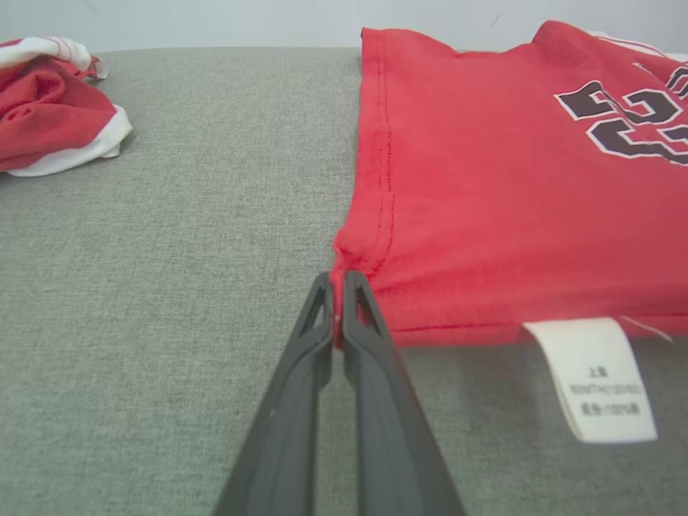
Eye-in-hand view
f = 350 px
> Which has the larger distance to the camera, pixel <562, 277> or pixel <595, 495>?
pixel <562, 277>
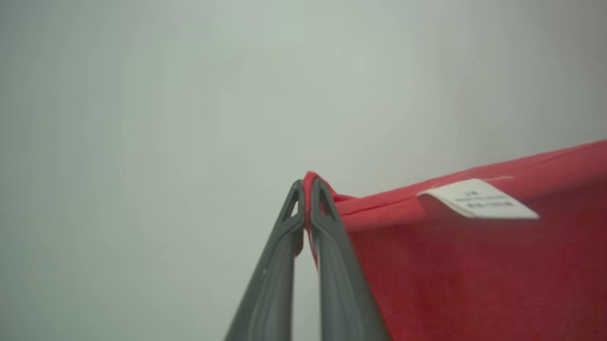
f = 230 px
> Which has the larger distance to the camera, pixel <222, 159> or pixel <460, 85>?
pixel <460, 85>
